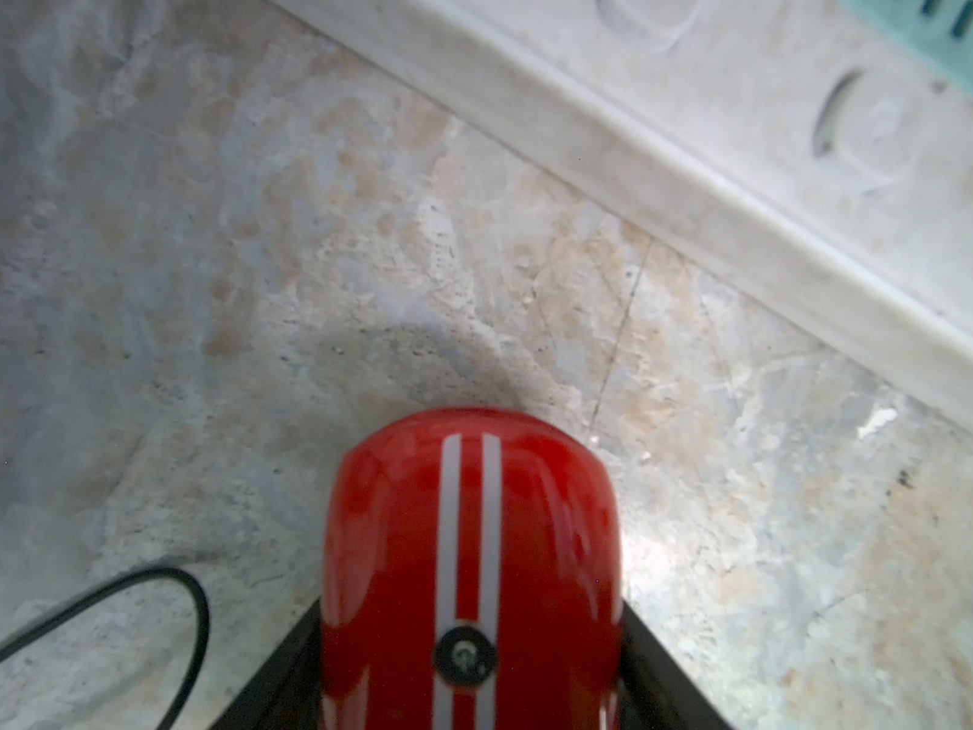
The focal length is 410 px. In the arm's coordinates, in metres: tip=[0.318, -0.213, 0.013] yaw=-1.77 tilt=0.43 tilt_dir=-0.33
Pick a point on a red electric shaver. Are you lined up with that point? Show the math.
Red electric shaver: pixel (472, 537)
Where the gripper would land: (467, 602)
Error right in the picture ≈ -0.001 m
Error up in the picture ≈ 0.027 m
Picture right, in the arm's axes = (cos(yaw), sin(yaw)) = (cos(-1.77), sin(-1.77)) = (-0.198, -0.980)
Picture up, in the arm's axes = (-sin(yaw), cos(yaw)) = (0.980, -0.198)
Move = error right × picture right + error up × picture up = -0.001 × (-0.198, -0.980) + 0.027 × (0.980, -0.198) = (0.027, -0.004) m
Goal = tip + move = (0.318, -0.213) + (0.027, -0.004) = (0.345, -0.217) m
Length of the move = √(0.027² + (-0.004)²) = 0.027 m
Lined up (within 0.02 m)? 0.027 ≥ 0.02, so no
